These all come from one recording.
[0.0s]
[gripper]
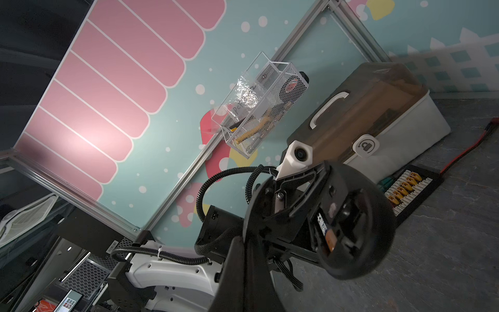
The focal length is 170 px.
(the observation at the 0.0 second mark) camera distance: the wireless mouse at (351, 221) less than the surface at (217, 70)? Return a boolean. True
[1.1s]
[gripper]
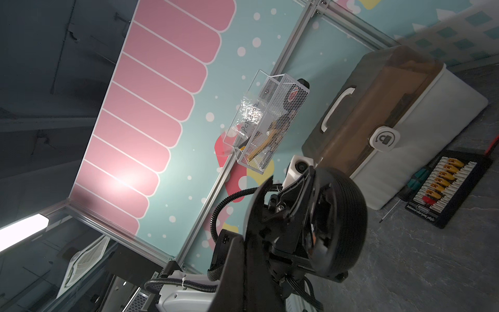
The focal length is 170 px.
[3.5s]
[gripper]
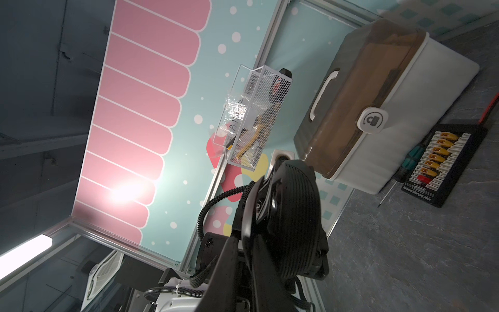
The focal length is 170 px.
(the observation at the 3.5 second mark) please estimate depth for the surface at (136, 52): The estimated depth of the surface at (136, 52) from the camera is 59.5cm.
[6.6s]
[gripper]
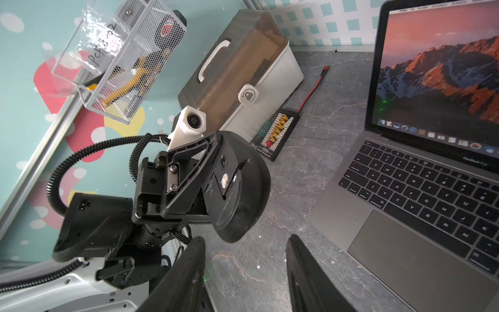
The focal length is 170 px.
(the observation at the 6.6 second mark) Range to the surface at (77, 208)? The camera sees the surface at (77, 208) at a depth of 17.9cm.
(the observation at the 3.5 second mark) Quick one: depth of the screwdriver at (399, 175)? By my estimate, the screwdriver at (399, 175) is 39.4cm from the camera.
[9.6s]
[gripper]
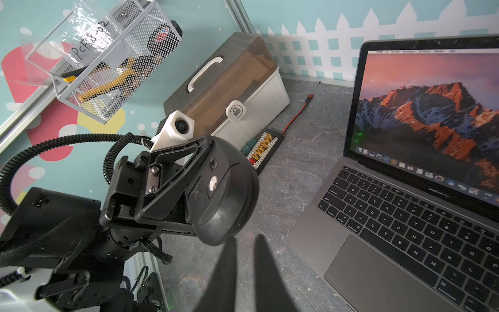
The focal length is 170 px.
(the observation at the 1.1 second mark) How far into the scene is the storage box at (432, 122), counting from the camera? The z-distance from the camera to the storage box at (432, 122) is 36.8cm.
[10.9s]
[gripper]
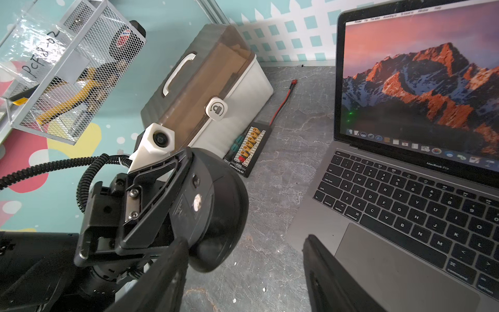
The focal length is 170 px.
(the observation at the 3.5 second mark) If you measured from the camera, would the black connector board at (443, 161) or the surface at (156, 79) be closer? Between the black connector board at (443, 161) and the surface at (156, 79), the one more in the foreground is the black connector board at (443, 161).
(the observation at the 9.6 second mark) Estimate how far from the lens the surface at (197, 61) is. The range from the camera to the surface at (197, 61) is 57.7cm.
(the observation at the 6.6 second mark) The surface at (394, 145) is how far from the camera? The surface at (394, 145) sits 32.6cm from the camera.
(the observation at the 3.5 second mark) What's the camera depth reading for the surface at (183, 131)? The depth at the surface at (183, 131) is 63.2cm.
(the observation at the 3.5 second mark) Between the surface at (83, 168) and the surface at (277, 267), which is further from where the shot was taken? Seen from the camera, of the surface at (277, 267) and the surface at (83, 168) the further one is the surface at (83, 168).
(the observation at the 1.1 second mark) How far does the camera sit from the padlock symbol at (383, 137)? The camera sees the padlock symbol at (383, 137) at a depth of 38.0cm.
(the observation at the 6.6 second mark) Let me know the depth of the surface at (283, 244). Relative to the camera, the surface at (283, 244) sits at a depth of 39.0cm.
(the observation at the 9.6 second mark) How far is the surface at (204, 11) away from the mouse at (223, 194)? The vector from the surface at (204, 11) to the mouse at (223, 194) has a length of 61.7cm.
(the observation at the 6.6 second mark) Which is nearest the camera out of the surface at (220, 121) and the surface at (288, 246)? When the surface at (220, 121) and the surface at (288, 246) are compared by distance to the camera, the closer is the surface at (288, 246).
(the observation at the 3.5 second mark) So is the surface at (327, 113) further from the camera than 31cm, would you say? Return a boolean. True
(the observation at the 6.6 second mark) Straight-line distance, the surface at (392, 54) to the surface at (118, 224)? The 3D distance between the surface at (392, 54) and the surface at (118, 224) comes to 42.8cm.
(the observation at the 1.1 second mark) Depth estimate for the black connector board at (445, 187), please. The black connector board at (445, 187) is at a depth of 34.3cm.
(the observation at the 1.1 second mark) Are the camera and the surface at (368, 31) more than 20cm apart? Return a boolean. True
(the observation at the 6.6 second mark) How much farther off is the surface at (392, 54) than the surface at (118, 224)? The difference in camera distance, the surface at (392, 54) minus the surface at (118, 224), is 6.7cm.
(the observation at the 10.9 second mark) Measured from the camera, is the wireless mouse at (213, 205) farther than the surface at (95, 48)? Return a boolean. False
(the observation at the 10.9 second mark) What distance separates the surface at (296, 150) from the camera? The camera is separated from the surface at (296, 150) by 41.5cm.
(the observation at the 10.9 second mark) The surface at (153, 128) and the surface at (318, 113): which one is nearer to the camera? Between the surface at (153, 128) and the surface at (318, 113), the one more in the foreground is the surface at (153, 128).
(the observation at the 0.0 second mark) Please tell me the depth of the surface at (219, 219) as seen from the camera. The camera sees the surface at (219, 219) at a depth of 24.1cm.
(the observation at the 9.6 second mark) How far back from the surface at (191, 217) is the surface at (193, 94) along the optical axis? The surface at (193, 94) sits deeper in the scene than the surface at (191, 217), by 33.0cm.
